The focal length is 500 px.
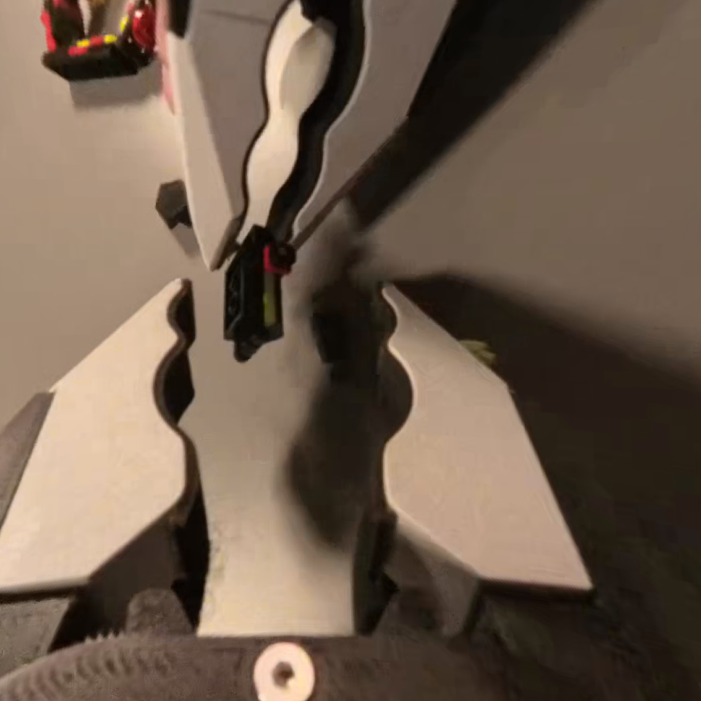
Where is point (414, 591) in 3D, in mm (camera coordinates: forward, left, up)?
(75, -8, -35)

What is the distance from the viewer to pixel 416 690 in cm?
5.1

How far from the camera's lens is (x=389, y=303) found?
0.403 ft

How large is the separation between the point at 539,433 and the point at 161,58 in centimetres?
22.6

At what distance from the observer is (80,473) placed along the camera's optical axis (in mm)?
72

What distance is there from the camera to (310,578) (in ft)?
0.469

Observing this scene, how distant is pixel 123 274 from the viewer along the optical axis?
0.194 metres

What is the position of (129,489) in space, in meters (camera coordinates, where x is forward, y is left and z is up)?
(0.071, 0.033, -0.021)

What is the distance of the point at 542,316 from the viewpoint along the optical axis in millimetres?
141

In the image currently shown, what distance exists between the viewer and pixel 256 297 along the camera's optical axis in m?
0.136

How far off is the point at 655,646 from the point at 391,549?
32 millimetres

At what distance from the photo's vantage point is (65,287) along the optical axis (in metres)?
0.203

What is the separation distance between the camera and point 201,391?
0.169m

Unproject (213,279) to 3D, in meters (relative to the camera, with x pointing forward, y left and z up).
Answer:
(0.179, 0.053, 0.027)
